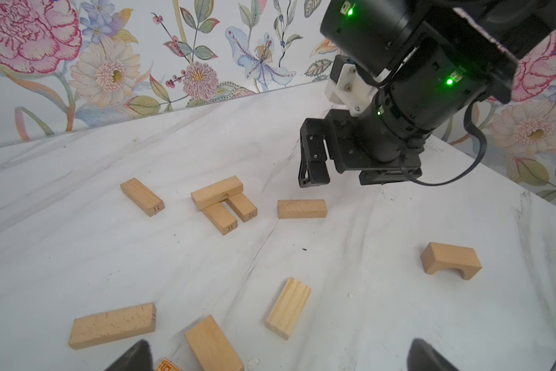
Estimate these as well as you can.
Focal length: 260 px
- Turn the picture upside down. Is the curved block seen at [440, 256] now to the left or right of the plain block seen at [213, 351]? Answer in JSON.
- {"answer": "left"}
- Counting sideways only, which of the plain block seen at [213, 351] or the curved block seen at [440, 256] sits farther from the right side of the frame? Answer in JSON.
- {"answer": "the plain block"}
